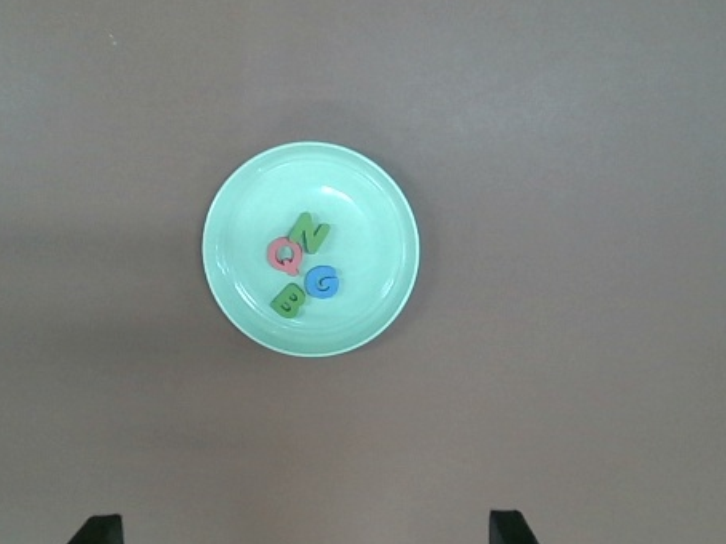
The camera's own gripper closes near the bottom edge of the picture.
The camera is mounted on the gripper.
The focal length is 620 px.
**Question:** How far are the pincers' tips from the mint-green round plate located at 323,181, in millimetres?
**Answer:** Around 441 mm

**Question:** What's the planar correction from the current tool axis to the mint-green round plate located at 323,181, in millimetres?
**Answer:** Left: 7 mm and up: 118 mm

